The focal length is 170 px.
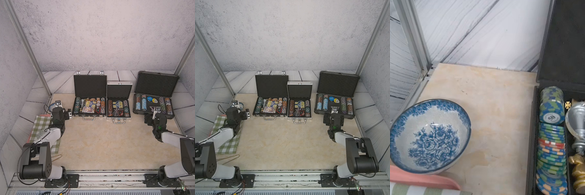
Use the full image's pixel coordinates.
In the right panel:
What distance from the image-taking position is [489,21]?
37.6cm

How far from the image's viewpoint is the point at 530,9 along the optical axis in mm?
351

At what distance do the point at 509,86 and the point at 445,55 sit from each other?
0.19 m

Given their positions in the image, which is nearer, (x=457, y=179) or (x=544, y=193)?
(x=544, y=193)

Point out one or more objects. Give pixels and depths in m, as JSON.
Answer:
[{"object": "chip", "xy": [552, 118], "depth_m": 0.285}, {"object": "blue floral bowl", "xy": [429, 137], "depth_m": 0.280}]

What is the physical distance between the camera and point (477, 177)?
0.808 ft

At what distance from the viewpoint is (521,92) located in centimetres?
36.7

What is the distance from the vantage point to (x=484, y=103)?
0.35 meters

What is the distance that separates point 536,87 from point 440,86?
20.5 cm

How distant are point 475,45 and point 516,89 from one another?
141 millimetres

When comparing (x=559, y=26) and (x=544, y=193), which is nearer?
(x=544, y=193)

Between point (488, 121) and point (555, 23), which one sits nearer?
point (555, 23)

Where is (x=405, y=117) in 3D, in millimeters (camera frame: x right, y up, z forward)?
(-131, -30, 261)

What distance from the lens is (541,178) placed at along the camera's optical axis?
221 millimetres

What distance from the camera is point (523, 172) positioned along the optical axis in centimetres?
25.1

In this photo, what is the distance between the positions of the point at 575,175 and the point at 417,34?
0.41 metres

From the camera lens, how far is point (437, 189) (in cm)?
22.0

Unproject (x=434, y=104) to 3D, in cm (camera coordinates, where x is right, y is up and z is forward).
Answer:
(-9.0, -1.1, 28.2)
